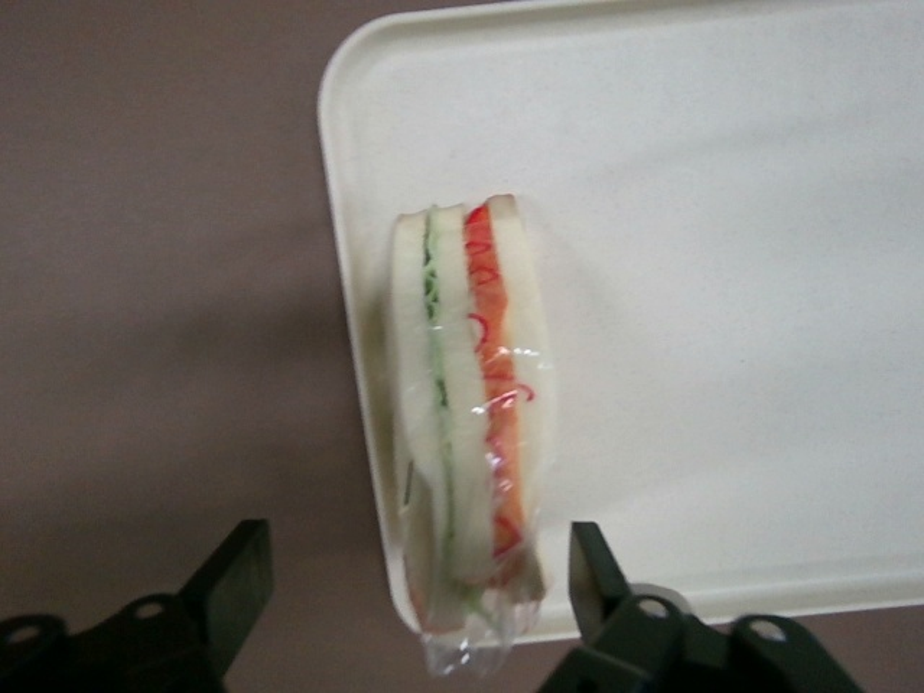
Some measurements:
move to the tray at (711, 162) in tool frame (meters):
0.11 right, 0.12 up and 0.08 forward
